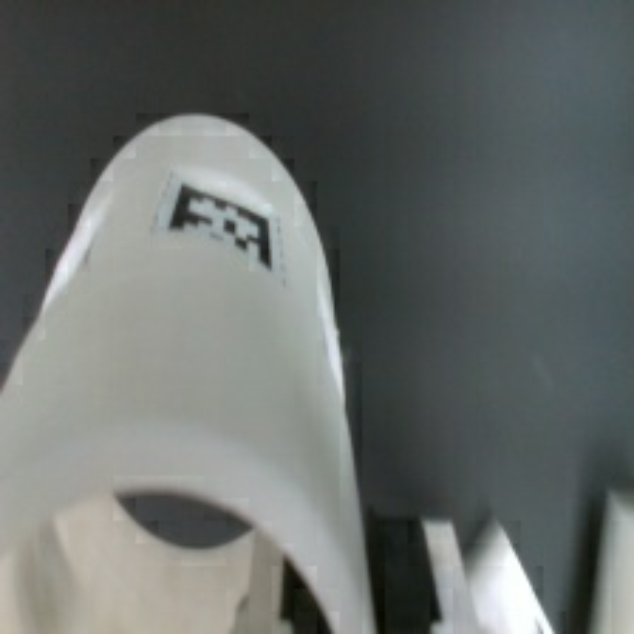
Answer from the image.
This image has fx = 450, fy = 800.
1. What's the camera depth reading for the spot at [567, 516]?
Approximately 24.8 cm.
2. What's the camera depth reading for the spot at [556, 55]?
Approximately 22.2 cm.
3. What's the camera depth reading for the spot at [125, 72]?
Approximately 19.9 cm.
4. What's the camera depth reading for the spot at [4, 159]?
Approximately 19.6 cm.
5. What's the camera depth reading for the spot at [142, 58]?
Approximately 19.9 cm.
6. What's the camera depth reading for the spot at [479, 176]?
Approximately 22.4 cm.
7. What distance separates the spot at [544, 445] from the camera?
Approximately 24.3 cm.
